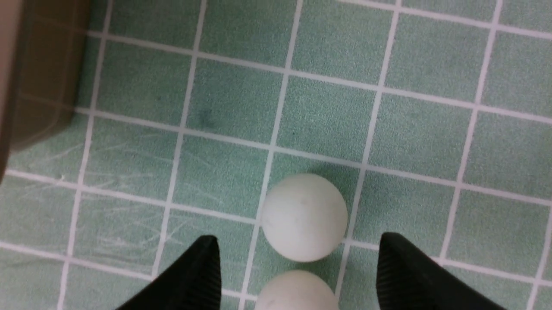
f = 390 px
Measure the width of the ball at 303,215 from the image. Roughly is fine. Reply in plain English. 38 millimetres
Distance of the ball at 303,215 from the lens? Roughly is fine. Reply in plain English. The depth is 167 millimetres.
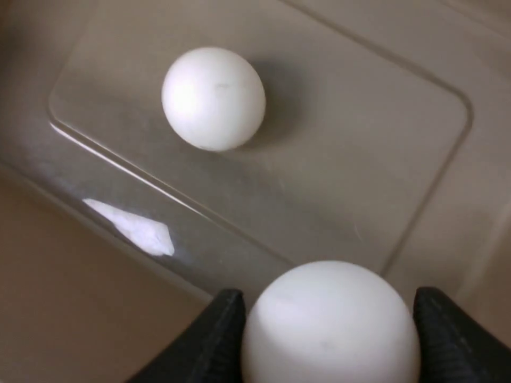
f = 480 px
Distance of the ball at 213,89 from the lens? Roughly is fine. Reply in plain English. The depth is 179 millimetres.
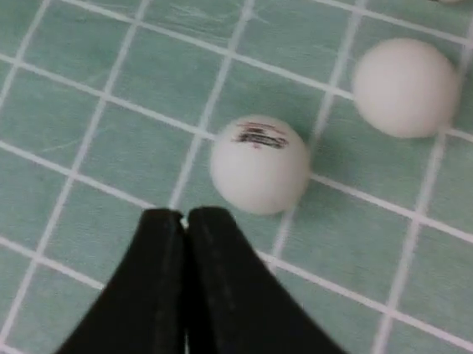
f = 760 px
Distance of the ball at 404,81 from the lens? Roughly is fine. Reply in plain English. The depth is 296 millimetres.
